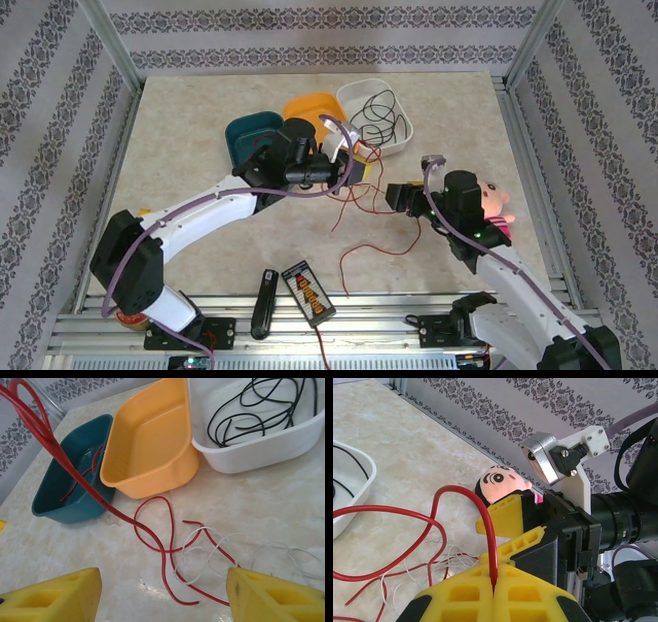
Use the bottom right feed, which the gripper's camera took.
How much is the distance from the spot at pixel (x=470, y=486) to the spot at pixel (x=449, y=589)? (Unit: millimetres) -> 414mm
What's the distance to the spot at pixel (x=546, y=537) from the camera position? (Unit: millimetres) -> 150mm
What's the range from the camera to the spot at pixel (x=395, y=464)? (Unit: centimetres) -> 42.0cm
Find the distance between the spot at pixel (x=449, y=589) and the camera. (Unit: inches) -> 2.7in
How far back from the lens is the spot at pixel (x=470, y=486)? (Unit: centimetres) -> 47.6cm
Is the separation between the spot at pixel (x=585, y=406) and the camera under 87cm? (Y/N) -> Y
